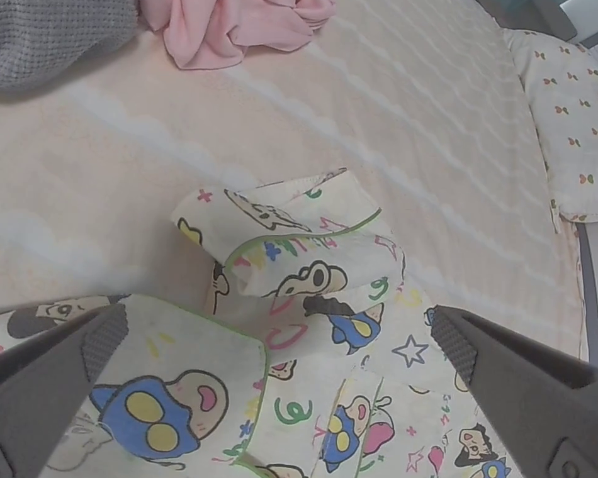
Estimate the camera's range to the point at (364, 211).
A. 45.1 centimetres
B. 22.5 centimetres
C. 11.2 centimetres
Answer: B
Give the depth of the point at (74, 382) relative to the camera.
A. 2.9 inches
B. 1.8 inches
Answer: A
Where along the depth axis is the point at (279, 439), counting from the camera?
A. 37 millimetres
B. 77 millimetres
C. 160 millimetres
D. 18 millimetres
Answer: C
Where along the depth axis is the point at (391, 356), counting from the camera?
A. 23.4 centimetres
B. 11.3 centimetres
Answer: A
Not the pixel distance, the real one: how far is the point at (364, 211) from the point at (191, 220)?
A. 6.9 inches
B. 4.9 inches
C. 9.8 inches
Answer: B
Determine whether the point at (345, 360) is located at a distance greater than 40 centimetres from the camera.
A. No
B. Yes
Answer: A
